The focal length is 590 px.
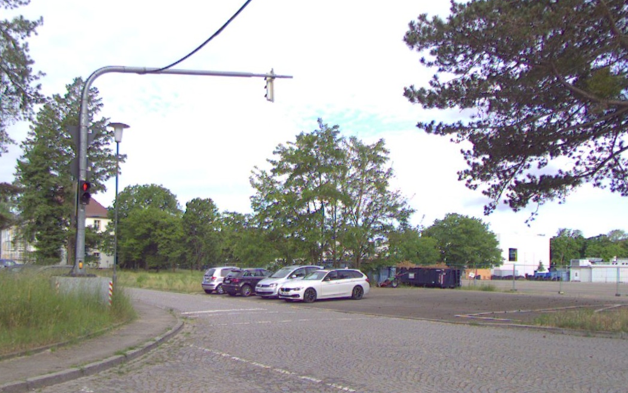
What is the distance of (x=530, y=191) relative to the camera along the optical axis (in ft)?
82.7

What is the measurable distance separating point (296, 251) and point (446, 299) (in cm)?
1236

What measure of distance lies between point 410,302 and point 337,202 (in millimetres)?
20047

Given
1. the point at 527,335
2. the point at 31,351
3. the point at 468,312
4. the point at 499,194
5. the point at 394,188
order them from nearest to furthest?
the point at 31,351 → the point at 527,335 → the point at 468,312 → the point at 499,194 → the point at 394,188

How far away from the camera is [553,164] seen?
23907 millimetres

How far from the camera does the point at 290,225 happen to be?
35.6 m

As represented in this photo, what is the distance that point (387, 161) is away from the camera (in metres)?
44.0

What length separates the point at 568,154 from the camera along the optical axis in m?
26.9

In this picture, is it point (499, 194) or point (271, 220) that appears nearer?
point (499, 194)

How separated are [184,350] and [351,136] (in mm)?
32265

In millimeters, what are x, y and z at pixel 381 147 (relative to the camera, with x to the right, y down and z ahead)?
(4502, -3191, 42482)

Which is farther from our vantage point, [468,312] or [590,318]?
[468,312]

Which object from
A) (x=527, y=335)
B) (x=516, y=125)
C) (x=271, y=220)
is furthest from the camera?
(x=271, y=220)

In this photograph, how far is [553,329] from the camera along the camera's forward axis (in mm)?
15395

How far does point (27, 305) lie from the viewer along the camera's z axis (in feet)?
32.9

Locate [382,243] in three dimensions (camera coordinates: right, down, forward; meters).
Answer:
(4.18, 2.87, 37.70)

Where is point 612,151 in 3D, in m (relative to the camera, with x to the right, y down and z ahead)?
(11.86, -1.63, 25.80)

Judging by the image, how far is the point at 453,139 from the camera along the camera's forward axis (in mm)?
20009

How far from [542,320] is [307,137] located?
2341 cm

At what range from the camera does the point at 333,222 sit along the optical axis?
3807cm

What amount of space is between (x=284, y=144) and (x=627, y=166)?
2056 centimetres

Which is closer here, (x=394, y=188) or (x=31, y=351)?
(x=31, y=351)

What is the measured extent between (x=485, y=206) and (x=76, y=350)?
1940 centimetres
